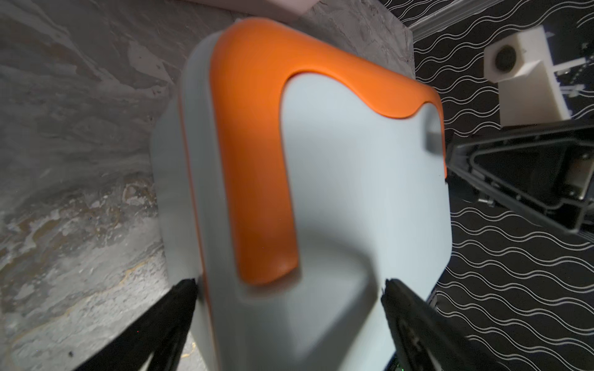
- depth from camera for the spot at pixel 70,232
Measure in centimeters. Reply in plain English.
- About 14.0 centimeters from the camera.
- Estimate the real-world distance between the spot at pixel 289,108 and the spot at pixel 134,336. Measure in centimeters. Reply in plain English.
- Around 8.3 centimeters, point to point.
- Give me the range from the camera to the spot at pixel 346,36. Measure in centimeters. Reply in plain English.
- Close to 36.5 centimeters.
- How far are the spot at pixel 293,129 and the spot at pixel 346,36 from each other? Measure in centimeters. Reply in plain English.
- 37.3 centimeters or so.
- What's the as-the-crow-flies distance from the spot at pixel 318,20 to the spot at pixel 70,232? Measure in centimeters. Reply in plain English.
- It comes to 36.6 centimeters.
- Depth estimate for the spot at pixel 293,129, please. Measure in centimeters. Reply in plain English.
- Approximately 7.4 centimeters.
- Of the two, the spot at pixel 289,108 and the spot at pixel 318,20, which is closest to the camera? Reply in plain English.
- The spot at pixel 289,108, I think.
